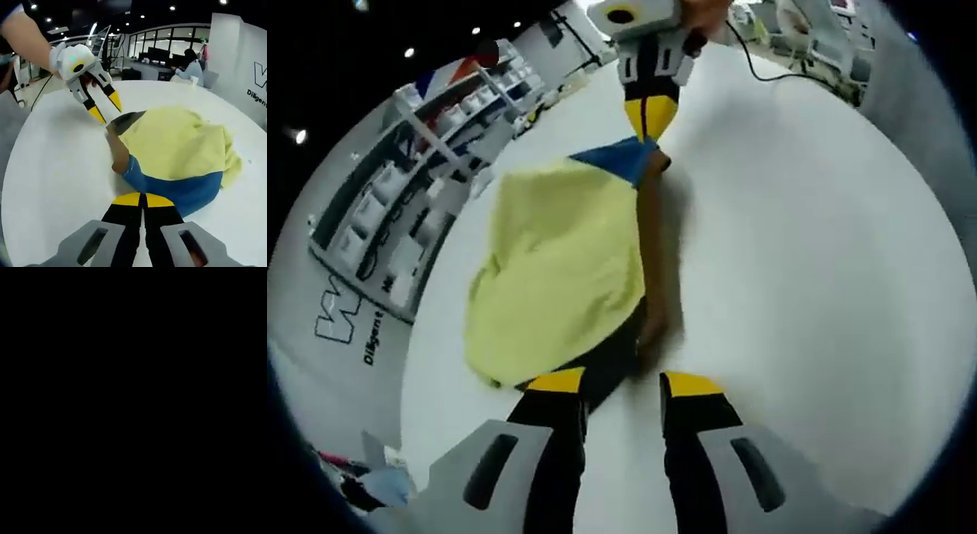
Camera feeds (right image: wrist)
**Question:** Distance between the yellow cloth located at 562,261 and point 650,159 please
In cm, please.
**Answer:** 11.8 centimetres

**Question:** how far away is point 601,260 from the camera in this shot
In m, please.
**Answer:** 0.184 metres

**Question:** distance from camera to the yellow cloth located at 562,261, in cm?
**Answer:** 20.3 centimetres

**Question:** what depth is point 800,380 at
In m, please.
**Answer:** 0.087 metres

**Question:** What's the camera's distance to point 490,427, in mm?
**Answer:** 53 millimetres

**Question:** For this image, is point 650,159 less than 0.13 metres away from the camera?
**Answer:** No

